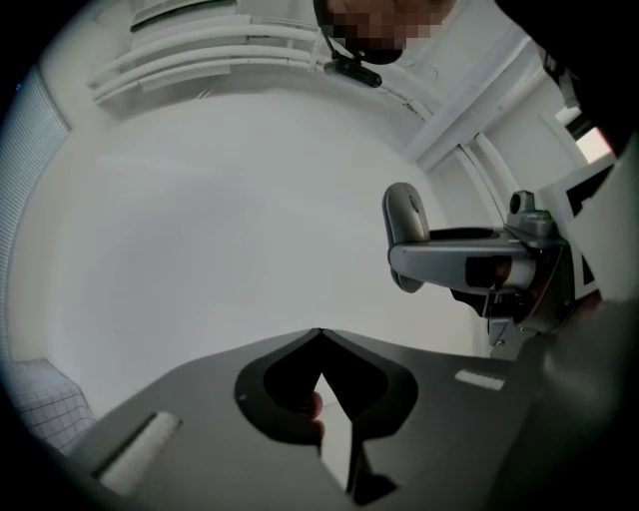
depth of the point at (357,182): 75.2 centimeters
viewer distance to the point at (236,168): 58.2 centimeters
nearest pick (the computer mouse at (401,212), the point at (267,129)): the computer mouse at (401,212)
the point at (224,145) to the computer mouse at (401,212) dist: 91.9 centimeters
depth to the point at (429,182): 104.3 centimeters
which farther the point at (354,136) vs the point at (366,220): the point at (354,136)
